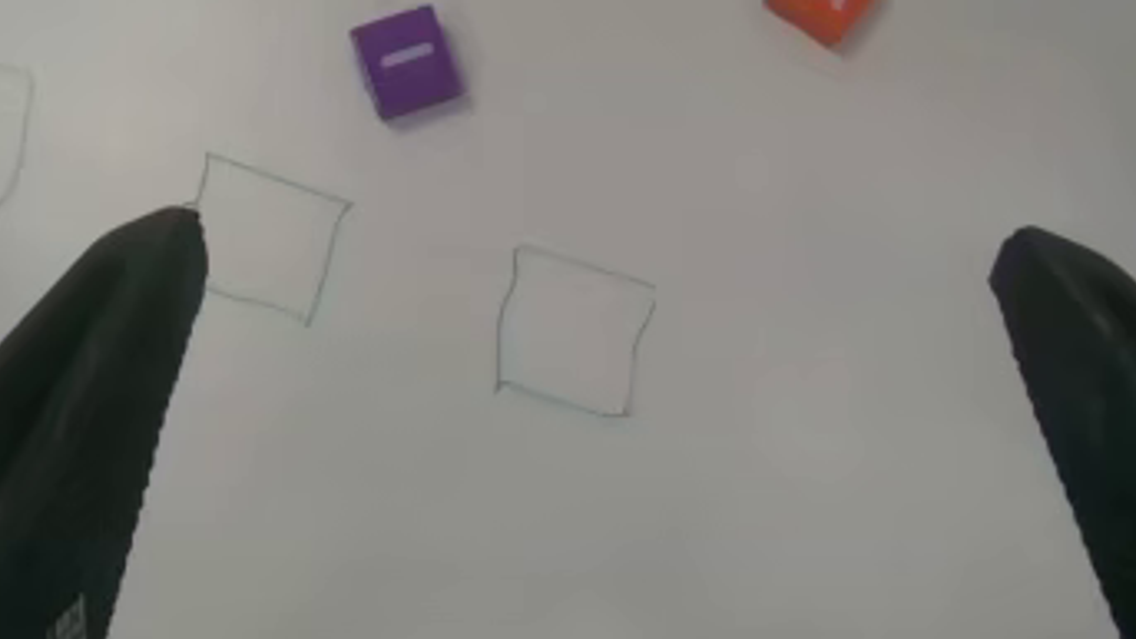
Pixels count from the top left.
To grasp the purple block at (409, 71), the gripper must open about 3 cm.
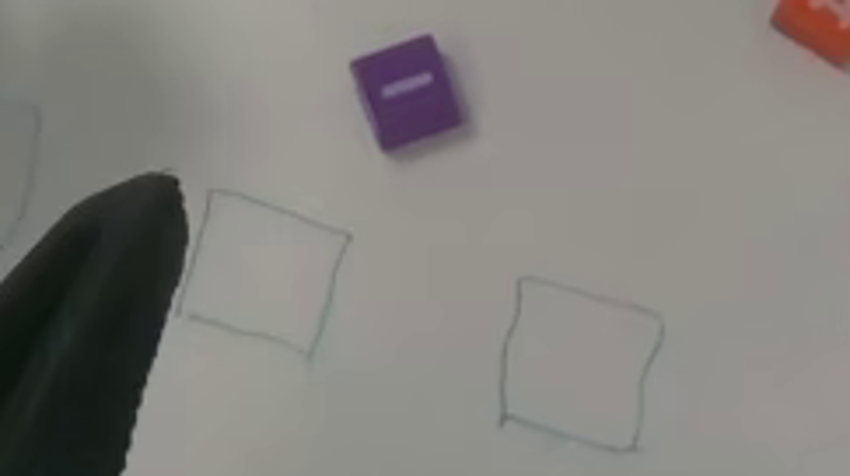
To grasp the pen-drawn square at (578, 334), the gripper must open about 5 cm.
